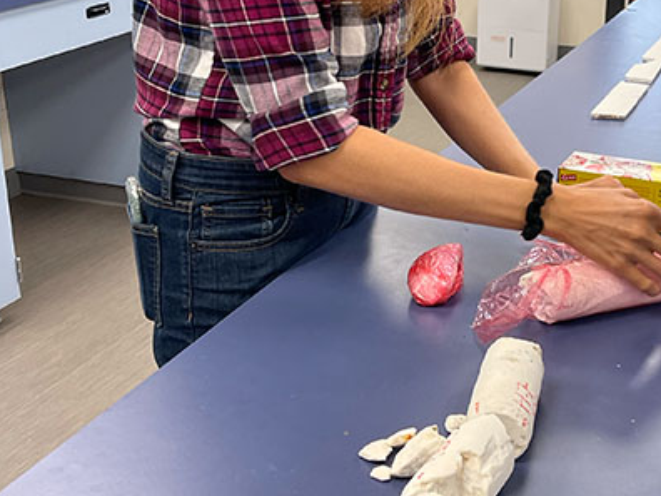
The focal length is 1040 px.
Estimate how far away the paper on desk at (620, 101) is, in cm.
196.9
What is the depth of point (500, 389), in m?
0.965
